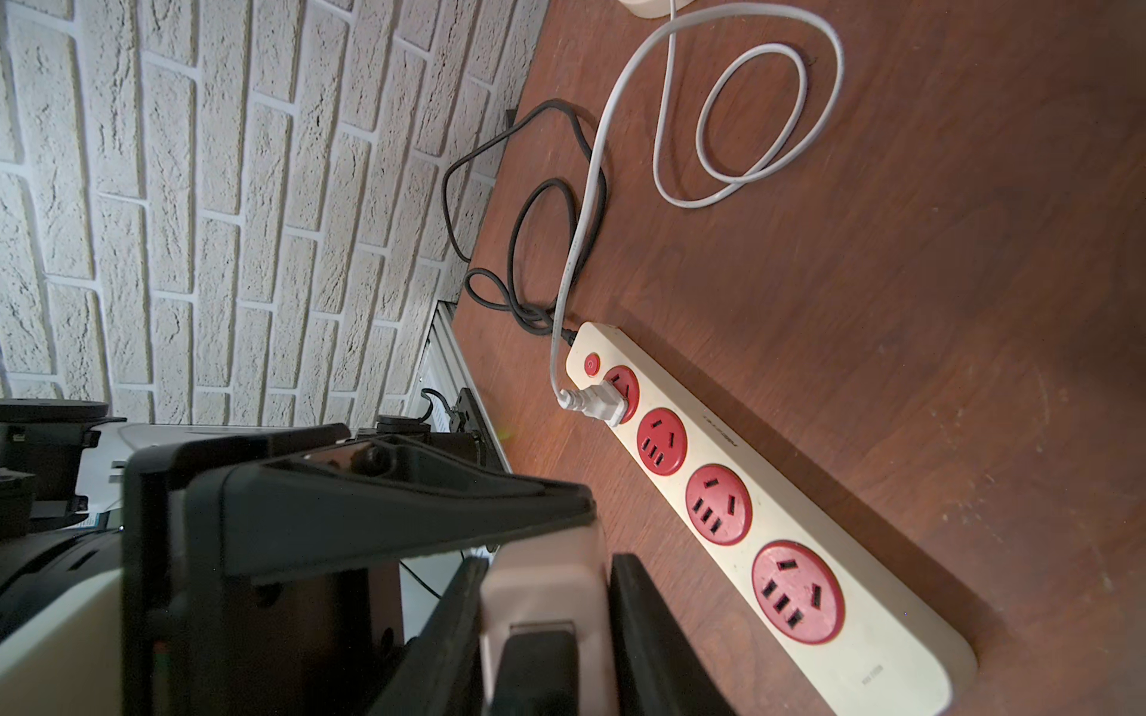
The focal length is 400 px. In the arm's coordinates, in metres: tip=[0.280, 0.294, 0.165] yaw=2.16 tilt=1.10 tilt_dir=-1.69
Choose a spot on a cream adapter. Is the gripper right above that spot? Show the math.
Cream adapter: pixel (534, 619)
Where the gripper would land: (847, 505)
Gap right in the image ≈ 0.020 m, ignoring height (the point only appears left of the landing spot because of the viewpoint)
Gap up in the image ≈ 0.003 m
Image right, in the arm's axes = (cos(yaw), sin(yaw)) = (cos(2.16), sin(2.16)) = (-0.556, 0.831)
Image up, in the arm's axes = (-sin(yaw), cos(yaw)) = (-0.831, -0.556)
Move = gap right · image right + gap up · image up = 0.020 · (-0.556, 0.831) + 0.003 · (-0.831, -0.556) = (-0.014, 0.015) m
Goal = tip + move = (0.280, 0.294) + (-0.014, 0.015) = (0.266, 0.309) m
Distance to move = √((-0.014)² + 0.015²) = 0.021 m
Lined up (within 0.02 m)? 0.021 ≥ 0.02, so no
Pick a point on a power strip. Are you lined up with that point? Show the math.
Power strip: pixel (712, 429)
Where the gripper would land: (847, 505)
Gap right in the image ≈ -0.053 m
Gap up in the image ≈ 0.030 m
Image right, in the arm's axes = (cos(yaw), sin(yaw)) = (cos(2.16), sin(2.16)) = (-0.556, 0.831)
Image up, in the arm's axes = (-sin(yaw), cos(yaw)) = (-0.831, -0.556)
Move = gap right · image right + gap up · image up = -0.053 · (-0.556, 0.831) + 0.030 · (-0.831, -0.556) = (0.005, -0.061) m
Goal = tip + move = (0.280, 0.294) + (0.005, -0.061) = (0.285, 0.233) m
Distance to move = √(0.005² + (-0.061)²) = 0.061 m
Lined up (within 0.02 m)? 0.061 ≥ 0.02, so no
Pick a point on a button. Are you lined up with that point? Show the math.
Button: pixel (591, 363)
Where the gripper would land: (847, 505)
Gap right in the image ≈ -0.149 m
Gap up in the image ≈ 0.073 m
Image right, in the arm's axes = (cos(yaw), sin(yaw)) = (cos(2.16), sin(2.16)) = (-0.556, 0.831)
Image up, in the arm's axes = (-sin(yaw), cos(yaw)) = (-0.831, -0.556)
Move = gap right · image right + gap up · image up = -0.149 · (-0.556, 0.831) + 0.073 · (-0.831, -0.556) = (0.022, -0.164) m
Goal = tip + move = (0.280, 0.294) + (0.022, -0.164) = (0.302, 0.130) m
Distance to move = √(0.022² + (-0.164)²) = 0.165 m
Lined up (within 0.02 m)? 0.165 ≥ 0.02, so no
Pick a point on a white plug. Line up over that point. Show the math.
White plug: pixel (600, 402)
Where the gripper would land: (847, 505)
Gap right in the image ≈ -0.118 m
Gap up in the image ≈ 0.045 m
Image right, in the arm's axes = (cos(yaw), sin(yaw)) = (cos(2.16), sin(2.16)) = (-0.556, 0.831)
Image up, in the arm's axes = (-sin(yaw), cos(yaw)) = (-0.831, -0.556)
Move = gap right · image right + gap up · image up = -0.118 · (-0.556, 0.831) + 0.045 · (-0.831, -0.556) = (0.028, -0.123) m
Goal = tip + move = (0.280, 0.294) + (0.028, -0.123) = (0.308, 0.171) m
Distance to move = √(0.028² + (-0.123)²) = 0.126 m
Lined up before the move (within 0.02 m)? 0.126 ≥ 0.02, so no
